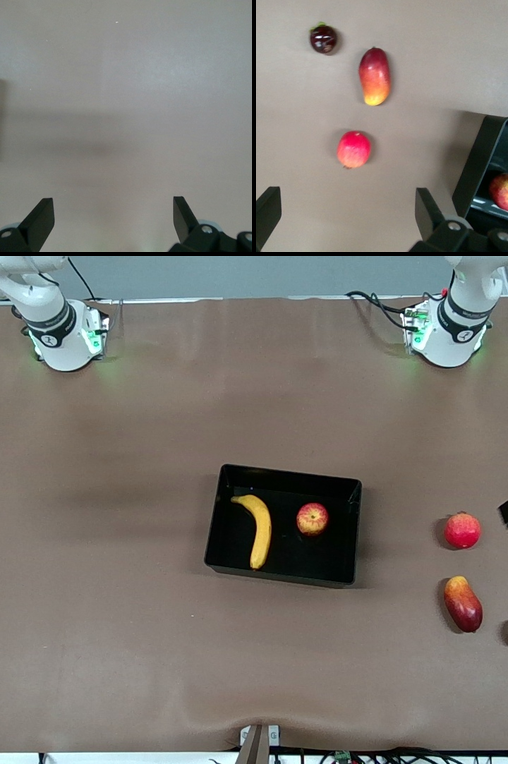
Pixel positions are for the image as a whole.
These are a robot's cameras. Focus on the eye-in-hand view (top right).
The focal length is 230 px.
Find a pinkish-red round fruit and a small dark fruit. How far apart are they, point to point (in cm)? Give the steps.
Pinkish-red round fruit: at (353, 150), depth ≈ 48.3 cm
Small dark fruit: at (324, 39), depth ≈ 48.4 cm
Offset across the image ≈ 24.2 cm
Depth offset = 48.4 − 48.3 = 0.1 cm
Total distance = √(offset across the image² + depth offset²) = √(24.2² + 0.1²) = 24.2 cm
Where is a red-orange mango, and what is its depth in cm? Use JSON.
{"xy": [374, 77], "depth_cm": 47.4}
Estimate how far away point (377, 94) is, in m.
0.486
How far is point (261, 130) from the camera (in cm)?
57.4
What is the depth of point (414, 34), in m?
0.506
